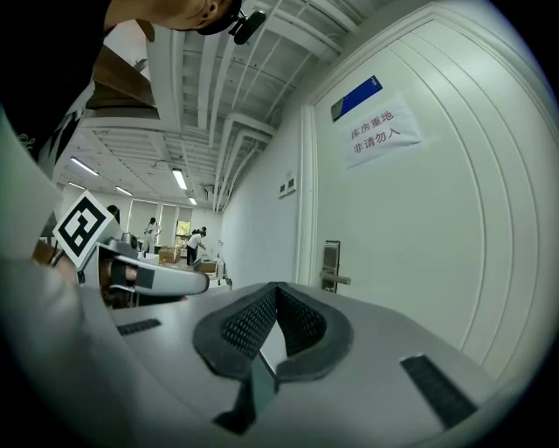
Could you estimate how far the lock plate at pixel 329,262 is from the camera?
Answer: 493 millimeters
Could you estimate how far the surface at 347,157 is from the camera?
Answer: 482 millimeters
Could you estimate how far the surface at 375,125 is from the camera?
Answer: 364 millimeters
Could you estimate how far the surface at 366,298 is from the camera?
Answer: 342 millimeters
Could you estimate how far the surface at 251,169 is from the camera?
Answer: 1944 millimeters
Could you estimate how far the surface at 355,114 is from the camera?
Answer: 440 millimeters
